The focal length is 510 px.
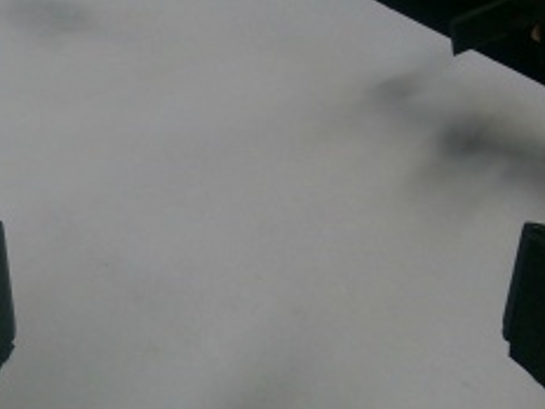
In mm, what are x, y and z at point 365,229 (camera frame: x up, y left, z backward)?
(-13, -47, -271)

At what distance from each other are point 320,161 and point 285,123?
3.7cm

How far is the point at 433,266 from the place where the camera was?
26.9 cm

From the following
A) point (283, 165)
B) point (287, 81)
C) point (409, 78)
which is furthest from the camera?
point (409, 78)

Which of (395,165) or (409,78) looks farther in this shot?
(409,78)

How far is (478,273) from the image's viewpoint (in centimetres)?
27.9

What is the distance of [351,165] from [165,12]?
0.617 ft

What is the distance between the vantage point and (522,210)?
34.6cm

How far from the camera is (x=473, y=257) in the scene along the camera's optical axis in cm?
28.8

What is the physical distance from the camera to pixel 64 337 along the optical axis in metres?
0.17

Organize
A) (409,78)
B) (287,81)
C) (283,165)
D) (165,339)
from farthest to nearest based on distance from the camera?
1. (409,78)
2. (287,81)
3. (283,165)
4. (165,339)

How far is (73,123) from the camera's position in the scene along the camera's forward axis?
0.25m

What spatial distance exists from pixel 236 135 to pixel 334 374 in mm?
147

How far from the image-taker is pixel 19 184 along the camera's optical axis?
206mm

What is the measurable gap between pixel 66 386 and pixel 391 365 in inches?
4.93

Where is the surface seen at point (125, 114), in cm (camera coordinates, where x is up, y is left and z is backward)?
(4.9, 7.9, -26.8)

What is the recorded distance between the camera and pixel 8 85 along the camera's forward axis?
249 mm

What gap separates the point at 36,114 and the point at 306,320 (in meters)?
0.16

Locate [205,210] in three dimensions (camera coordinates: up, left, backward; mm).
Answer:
(-3, 32, -237)

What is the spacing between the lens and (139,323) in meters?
0.18

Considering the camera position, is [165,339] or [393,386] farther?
[393,386]

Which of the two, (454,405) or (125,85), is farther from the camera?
(125,85)

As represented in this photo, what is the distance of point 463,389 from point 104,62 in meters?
0.25
